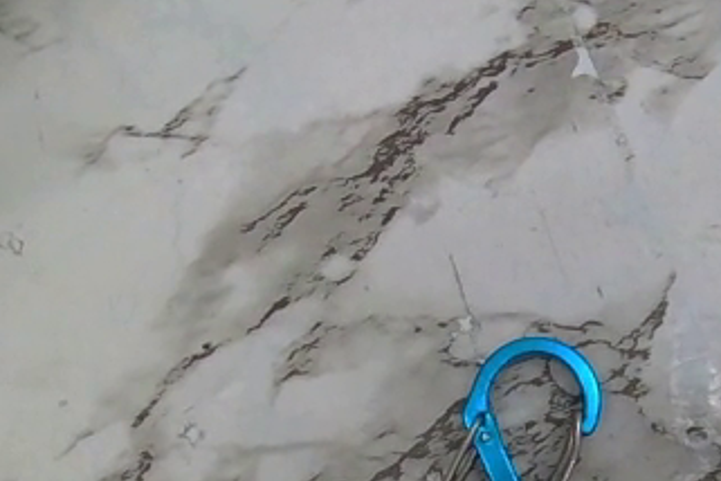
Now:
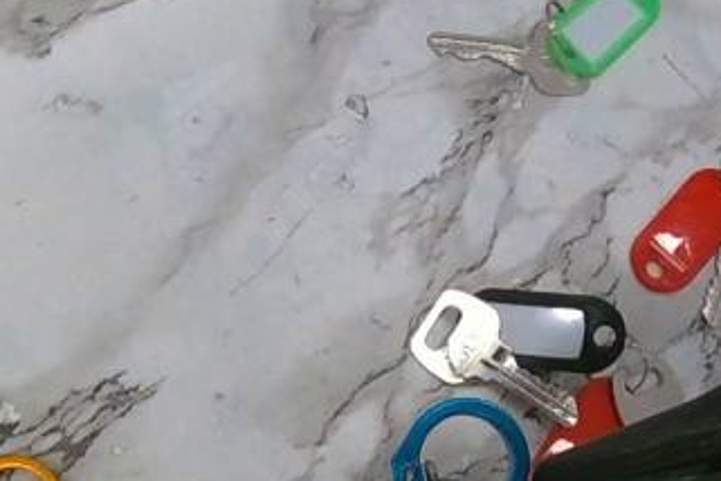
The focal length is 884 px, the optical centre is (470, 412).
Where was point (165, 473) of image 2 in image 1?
out of view
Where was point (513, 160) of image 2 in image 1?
out of view
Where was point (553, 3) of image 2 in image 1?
out of view
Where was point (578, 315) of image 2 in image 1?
out of view
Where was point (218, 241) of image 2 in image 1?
out of view
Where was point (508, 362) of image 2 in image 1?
out of view
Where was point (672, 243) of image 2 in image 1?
out of view
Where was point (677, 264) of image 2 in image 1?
out of view
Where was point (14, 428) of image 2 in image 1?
out of view
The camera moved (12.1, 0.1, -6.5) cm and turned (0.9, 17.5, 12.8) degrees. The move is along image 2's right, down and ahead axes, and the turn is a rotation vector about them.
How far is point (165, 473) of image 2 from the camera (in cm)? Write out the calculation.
Same point in image 1: out of view, so can't triangulate
Depth ≈ 23.4 cm
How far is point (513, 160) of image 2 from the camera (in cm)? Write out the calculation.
Same point in image 1: out of view, so can't triangulate
Depth ≈ 27.3 cm
